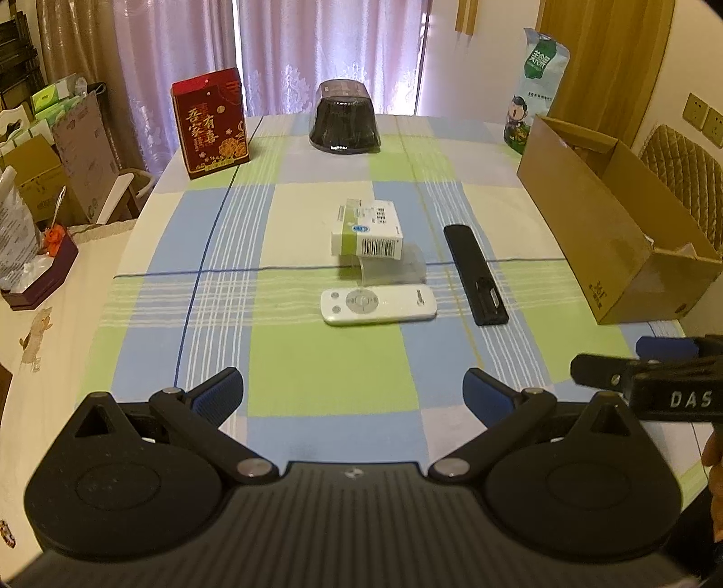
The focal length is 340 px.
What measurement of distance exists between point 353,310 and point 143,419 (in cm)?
25.1

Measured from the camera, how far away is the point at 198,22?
963 millimetres

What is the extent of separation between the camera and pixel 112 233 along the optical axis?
77.8cm

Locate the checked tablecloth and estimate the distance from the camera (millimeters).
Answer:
[316, 385], 283 millimeters

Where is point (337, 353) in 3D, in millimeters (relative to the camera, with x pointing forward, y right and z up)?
(305, -15, -59)

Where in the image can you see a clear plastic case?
(392, 267)

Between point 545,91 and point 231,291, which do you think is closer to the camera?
point 231,291

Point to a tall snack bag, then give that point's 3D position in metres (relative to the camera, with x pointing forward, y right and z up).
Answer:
[536, 90], at (0.495, 0.350, 0.380)

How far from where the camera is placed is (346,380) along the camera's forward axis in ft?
0.943

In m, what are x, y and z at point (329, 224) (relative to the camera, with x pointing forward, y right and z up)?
(0.423, -0.032, 0.082)

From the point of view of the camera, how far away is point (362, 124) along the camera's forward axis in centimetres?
52.3

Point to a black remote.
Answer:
[474, 273]

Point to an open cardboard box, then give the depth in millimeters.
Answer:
(606,218), 313 millimeters

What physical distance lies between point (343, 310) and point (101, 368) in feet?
0.858

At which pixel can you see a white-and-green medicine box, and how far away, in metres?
(367, 230), 0.331 metres

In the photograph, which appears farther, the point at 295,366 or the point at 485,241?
the point at 485,241

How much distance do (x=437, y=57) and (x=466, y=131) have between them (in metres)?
0.751

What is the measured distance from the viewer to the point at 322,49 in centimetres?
119.0

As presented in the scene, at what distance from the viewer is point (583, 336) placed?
1.064 ft

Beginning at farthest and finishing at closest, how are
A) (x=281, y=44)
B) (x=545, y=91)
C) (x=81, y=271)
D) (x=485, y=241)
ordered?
(x=281, y=44) > (x=81, y=271) > (x=545, y=91) > (x=485, y=241)

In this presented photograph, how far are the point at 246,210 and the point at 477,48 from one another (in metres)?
0.895

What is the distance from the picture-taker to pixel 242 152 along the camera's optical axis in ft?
1.627

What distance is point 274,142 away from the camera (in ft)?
1.842
